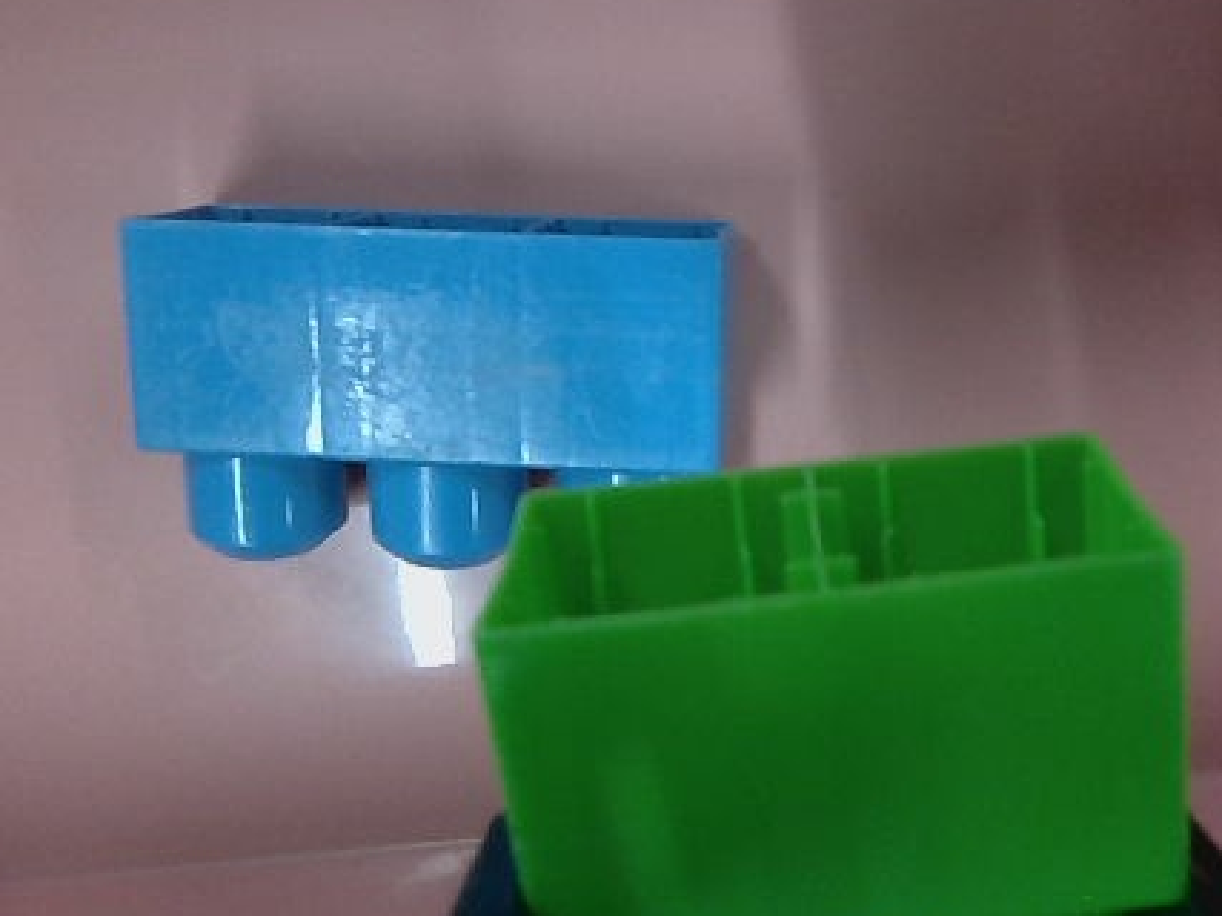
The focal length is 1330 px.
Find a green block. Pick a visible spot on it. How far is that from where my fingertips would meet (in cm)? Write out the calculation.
Where the fingertips would meet: at (836, 871), depth ≈ 16.0 cm
Green block: at (811, 705), depth ≈ 11.6 cm
Ahead = object depth - fingertip depth = 11.6 - 16.0 = -4.4 cm
Right of the fingertips ≈ -0.5 cm
Down from the fingertips ≈ -3.0 cm
Straight-line distance = √(ahead² + right² + down²) = √((-4.4)² + (-0.5)² + (-3.0)²) = 5.3 cm
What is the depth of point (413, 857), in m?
0.259
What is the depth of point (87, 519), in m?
0.254
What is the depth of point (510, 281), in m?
0.208
